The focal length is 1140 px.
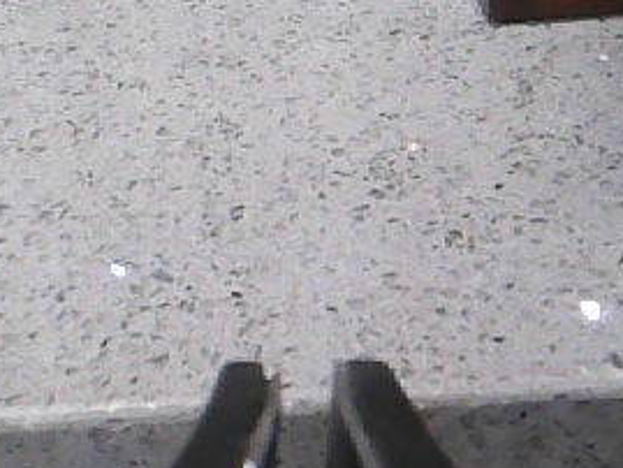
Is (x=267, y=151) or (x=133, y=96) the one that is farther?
(x=133, y=96)

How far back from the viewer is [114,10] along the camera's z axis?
300 mm

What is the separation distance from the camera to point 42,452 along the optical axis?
199mm

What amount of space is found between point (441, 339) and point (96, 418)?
0.060 metres

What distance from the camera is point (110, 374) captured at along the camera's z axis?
0.658 feet

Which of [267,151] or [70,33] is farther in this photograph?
[70,33]

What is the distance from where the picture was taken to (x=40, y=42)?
0.289 meters

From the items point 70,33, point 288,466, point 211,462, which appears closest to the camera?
point 211,462

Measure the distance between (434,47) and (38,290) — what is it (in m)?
0.113

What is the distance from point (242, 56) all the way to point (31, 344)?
99 mm

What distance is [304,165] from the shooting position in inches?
9.49

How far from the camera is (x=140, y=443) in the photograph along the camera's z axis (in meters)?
0.198

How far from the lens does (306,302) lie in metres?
0.210

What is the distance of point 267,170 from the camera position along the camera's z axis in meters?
0.241

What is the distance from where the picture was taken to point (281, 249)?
0.222 m

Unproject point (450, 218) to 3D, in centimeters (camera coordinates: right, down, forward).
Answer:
(2.7, -0.3, 22.5)

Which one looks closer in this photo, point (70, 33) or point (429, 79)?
point (429, 79)

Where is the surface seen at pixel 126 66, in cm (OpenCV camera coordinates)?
(-4.6, -4.1, 27.8)

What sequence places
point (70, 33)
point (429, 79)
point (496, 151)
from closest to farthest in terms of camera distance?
point (496, 151) < point (429, 79) < point (70, 33)

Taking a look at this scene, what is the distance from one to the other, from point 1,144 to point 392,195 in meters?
0.090

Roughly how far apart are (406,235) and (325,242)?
16mm

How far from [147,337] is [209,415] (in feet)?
0.355

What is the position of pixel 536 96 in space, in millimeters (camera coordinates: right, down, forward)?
(50, -31, 254)
